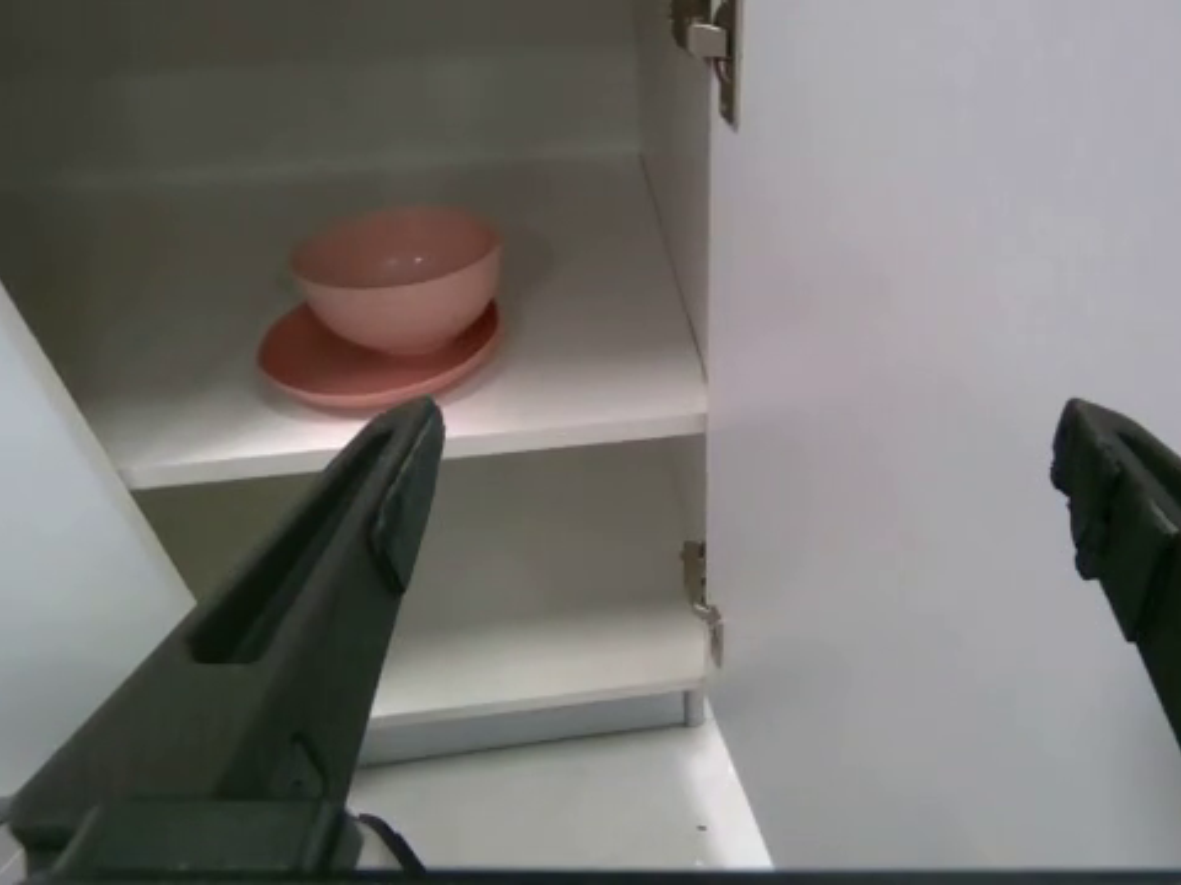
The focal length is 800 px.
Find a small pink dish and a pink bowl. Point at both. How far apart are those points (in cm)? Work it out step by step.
Small pink dish: pixel (333, 372), depth: about 51.7 cm
Pink bowl: pixel (424, 291), depth: about 49.4 cm
Gap across the image: about 8.3 cm
Depth gap = 51.7 - 49.4 = 2.3 cm
Straight-line distance = sqrt(gap across the image^2 + depth gap^2) = sqrt(8.3^2 + 2.3^2) = 8.6 cm
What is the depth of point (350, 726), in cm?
9.1
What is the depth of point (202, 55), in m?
0.714
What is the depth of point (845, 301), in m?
0.291
